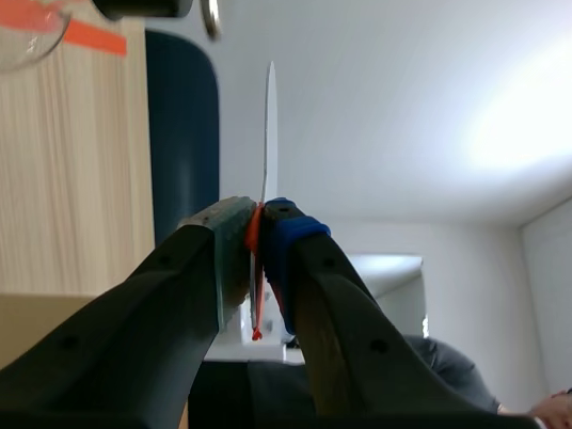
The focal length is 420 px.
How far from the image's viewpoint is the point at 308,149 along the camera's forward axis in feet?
6.150

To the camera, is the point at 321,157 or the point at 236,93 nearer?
the point at 236,93

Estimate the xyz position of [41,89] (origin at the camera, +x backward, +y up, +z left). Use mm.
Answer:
(-295, 89, 173)

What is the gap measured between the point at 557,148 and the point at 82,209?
1.947 m

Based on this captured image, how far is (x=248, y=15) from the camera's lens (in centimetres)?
117.0

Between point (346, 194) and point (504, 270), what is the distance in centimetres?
114.5

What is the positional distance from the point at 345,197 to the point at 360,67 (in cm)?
105.0

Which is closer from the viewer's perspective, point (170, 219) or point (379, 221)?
point (170, 219)

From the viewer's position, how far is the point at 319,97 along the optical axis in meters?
1.522

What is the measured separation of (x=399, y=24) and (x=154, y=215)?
0.955m

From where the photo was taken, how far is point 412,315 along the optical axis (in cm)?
264.1

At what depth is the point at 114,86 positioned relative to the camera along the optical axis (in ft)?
1.378

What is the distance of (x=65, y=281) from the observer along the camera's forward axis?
34.0cm

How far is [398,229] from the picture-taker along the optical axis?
2664 millimetres

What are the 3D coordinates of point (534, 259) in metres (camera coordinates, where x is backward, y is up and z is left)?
(-2.460, -0.274, -1.499)

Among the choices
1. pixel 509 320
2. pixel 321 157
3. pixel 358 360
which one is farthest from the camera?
pixel 509 320

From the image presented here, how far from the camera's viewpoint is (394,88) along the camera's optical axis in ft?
4.741

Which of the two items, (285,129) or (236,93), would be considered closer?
(236,93)

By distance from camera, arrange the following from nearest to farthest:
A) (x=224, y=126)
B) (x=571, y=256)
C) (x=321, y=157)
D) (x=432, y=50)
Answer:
(x=432, y=50)
(x=224, y=126)
(x=321, y=157)
(x=571, y=256)

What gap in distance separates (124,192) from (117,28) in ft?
0.556

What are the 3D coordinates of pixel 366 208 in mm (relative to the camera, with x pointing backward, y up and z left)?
(-2461, 36, -478)

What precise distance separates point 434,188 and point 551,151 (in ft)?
1.877

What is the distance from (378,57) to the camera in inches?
51.45
